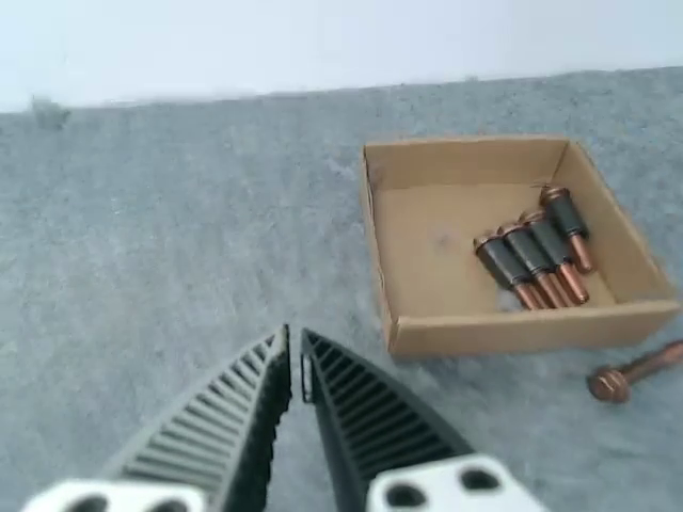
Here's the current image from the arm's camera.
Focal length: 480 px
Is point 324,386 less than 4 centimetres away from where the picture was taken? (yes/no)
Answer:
No
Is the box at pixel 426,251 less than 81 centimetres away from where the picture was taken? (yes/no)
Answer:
Yes
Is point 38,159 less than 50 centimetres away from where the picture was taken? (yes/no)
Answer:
Yes
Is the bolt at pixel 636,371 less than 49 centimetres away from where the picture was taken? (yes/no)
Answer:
Yes
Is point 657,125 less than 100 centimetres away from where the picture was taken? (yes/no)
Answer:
Yes
